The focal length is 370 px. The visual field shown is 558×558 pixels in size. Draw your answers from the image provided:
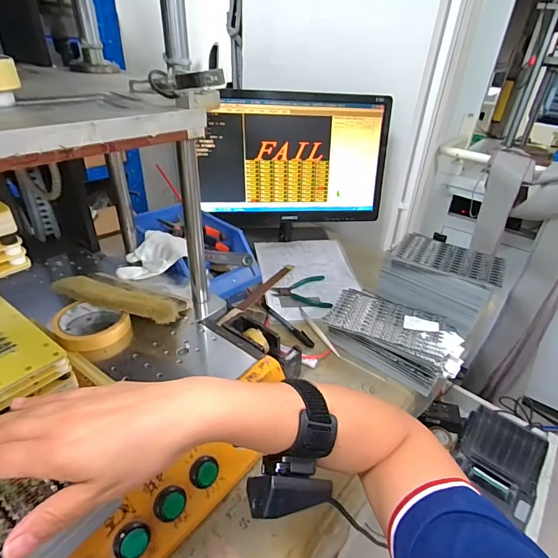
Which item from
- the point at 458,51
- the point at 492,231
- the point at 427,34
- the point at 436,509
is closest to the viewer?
the point at 436,509

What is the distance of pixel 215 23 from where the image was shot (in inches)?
86.24

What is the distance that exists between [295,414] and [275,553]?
210 mm

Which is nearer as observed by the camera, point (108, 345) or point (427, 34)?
point (108, 345)

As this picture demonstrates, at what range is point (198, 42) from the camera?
2327mm

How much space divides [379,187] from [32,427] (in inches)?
32.44

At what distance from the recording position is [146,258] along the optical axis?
0.680 meters

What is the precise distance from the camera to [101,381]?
18.35 inches

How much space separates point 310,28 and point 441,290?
72.6 centimetres

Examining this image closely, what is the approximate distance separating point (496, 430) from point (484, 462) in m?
0.071

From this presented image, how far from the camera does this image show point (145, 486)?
369 mm

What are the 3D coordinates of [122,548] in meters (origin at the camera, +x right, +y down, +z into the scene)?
(-0.142, 0.247, 0.343)

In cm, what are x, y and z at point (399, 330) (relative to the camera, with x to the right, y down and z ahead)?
(20.5, 8.7, 61.7)

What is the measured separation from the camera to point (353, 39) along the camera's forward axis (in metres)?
0.899

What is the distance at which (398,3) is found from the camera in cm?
80.1

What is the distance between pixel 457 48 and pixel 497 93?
1.040 meters

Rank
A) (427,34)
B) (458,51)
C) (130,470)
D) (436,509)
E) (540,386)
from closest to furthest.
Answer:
(130,470)
(436,509)
(427,34)
(458,51)
(540,386)

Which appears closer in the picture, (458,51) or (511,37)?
(458,51)

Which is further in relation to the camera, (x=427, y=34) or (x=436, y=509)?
(x=427, y=34)

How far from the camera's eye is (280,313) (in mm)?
730

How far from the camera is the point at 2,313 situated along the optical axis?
42.5cm

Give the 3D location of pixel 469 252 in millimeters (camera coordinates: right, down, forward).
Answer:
(365, -49, 694)

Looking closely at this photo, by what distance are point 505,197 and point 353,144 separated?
1.437 feet
